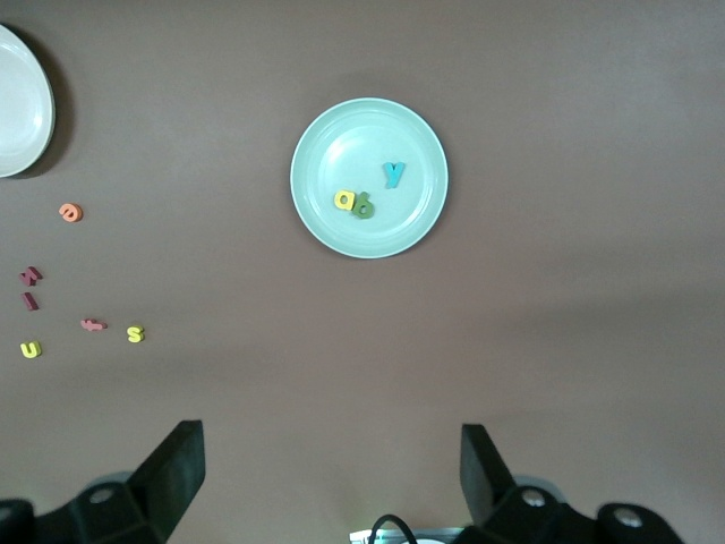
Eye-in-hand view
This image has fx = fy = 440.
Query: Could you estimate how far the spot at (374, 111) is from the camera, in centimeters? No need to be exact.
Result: approx. 54 centimeters
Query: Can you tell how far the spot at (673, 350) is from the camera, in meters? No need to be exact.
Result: approx. 0.59 meters
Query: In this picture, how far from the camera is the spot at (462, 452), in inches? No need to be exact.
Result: approx. 6 inches
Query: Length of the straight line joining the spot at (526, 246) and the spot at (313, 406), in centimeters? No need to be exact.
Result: approx. 38 centimeters
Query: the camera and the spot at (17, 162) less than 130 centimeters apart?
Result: yes
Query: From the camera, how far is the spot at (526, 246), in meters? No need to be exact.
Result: approx. 0.58 meters
